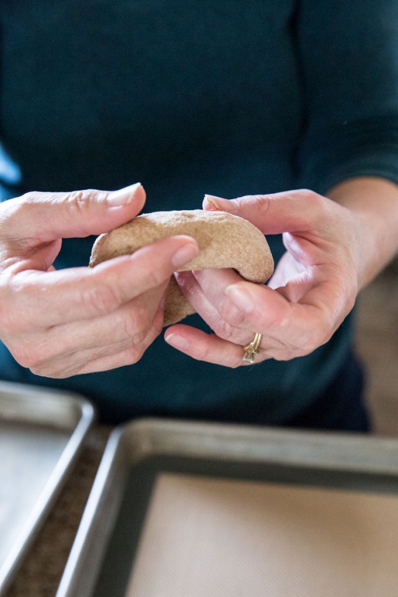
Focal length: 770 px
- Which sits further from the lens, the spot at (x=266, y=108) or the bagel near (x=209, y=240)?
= spot at (x=266, y=108)
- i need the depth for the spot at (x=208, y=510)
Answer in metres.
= 0.528
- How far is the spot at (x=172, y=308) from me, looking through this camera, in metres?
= 0.486
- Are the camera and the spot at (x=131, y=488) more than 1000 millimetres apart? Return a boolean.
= False
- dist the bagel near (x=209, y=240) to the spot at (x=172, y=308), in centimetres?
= 8.7
